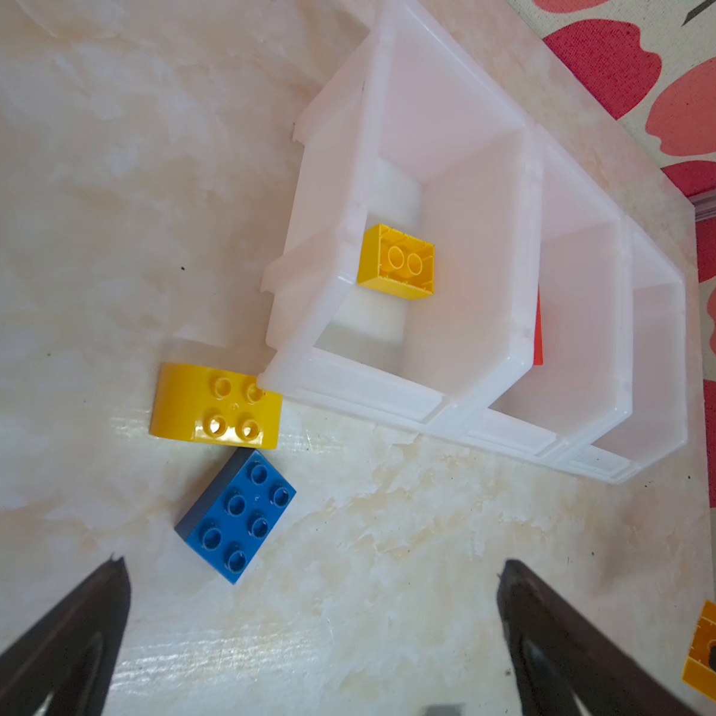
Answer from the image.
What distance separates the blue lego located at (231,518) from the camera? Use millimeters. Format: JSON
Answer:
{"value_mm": 183}
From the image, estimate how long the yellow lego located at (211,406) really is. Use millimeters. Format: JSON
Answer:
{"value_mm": 60}
